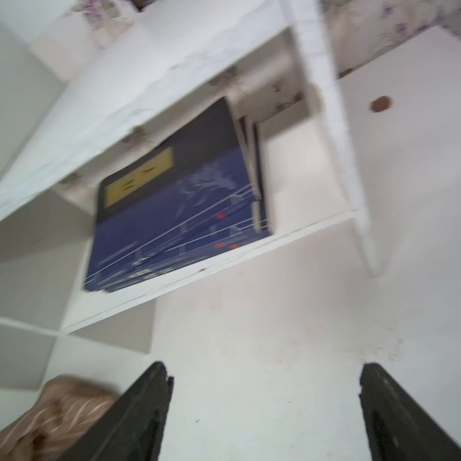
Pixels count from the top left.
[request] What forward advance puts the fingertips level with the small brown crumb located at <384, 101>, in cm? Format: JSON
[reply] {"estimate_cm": 36.3}
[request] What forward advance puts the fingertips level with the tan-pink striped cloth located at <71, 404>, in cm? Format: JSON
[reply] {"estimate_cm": 14.0}
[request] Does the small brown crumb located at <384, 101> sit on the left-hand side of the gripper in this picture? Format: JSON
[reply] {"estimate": false}
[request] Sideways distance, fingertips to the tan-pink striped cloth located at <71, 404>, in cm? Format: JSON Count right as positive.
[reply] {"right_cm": -24.4}
